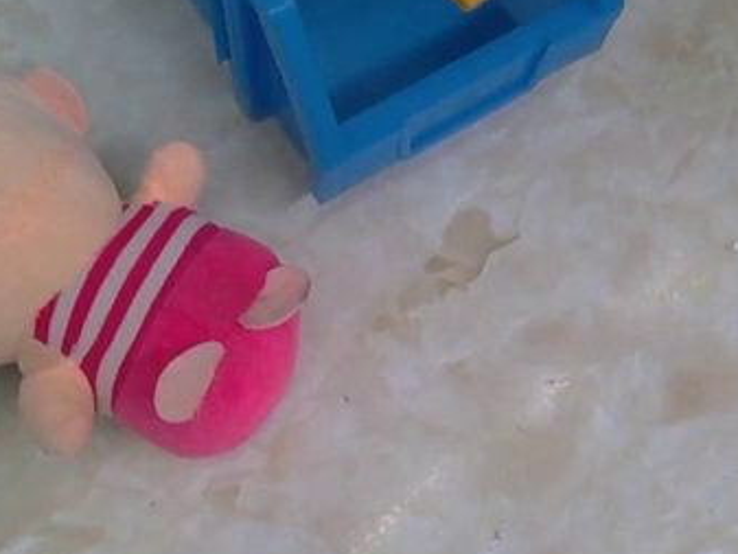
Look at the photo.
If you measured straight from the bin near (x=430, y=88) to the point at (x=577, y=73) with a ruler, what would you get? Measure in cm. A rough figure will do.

Around 11 cm.

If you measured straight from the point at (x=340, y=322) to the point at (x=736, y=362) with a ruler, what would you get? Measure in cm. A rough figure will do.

Around 18 cm.

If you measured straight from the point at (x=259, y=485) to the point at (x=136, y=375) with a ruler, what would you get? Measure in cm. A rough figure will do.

Around 8 cm.

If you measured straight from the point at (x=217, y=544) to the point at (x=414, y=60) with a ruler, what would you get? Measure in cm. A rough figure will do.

Around 24 cm.

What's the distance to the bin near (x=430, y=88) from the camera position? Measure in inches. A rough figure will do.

That's 14 in.

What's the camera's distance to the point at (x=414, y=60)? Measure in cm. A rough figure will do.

Estimated at 42 cm.

